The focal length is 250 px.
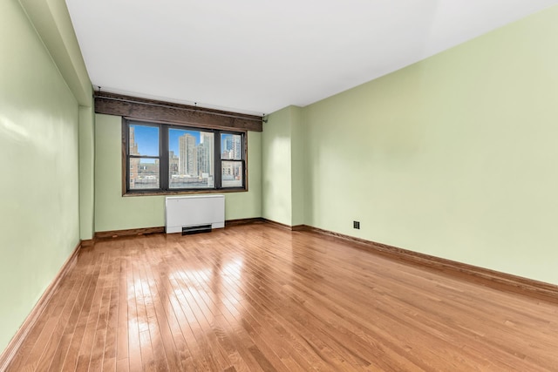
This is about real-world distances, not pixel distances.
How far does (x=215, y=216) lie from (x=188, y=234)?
70 centimetres

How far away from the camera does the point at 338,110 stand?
4.48m

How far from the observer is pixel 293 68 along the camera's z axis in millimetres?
3471

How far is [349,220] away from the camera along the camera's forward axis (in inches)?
169

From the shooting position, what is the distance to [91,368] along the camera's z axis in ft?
4.74

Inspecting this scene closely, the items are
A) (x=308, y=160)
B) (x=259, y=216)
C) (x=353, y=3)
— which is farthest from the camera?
(x=259, y=216)

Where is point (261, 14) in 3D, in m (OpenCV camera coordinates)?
(-0.16, -1.59, 2.35)

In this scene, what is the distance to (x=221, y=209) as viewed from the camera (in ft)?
17.9

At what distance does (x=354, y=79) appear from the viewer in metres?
3.89

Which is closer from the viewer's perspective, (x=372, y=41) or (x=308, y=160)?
(x=372, y=41)

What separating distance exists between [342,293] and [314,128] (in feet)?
11.2

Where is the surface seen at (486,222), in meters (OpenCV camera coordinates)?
(2.24, 0.39, 2.73)

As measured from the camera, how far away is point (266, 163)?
603 centimetres

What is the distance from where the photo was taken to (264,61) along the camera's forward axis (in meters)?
3.26

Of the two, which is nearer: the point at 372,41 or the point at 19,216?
the point at 19,216

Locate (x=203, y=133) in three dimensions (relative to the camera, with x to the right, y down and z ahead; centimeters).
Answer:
(-167, -116, 562)

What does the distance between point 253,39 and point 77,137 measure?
2.97 metres

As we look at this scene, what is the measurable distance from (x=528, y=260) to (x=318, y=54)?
10.2ft

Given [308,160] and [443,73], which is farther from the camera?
[308,160]

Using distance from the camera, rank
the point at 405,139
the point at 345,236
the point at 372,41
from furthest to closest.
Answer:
the point at 345,236
the point at 405,139
the point at 372,41

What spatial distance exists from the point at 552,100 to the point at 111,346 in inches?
160

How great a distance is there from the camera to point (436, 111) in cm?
312

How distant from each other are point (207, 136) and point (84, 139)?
2.29 meters
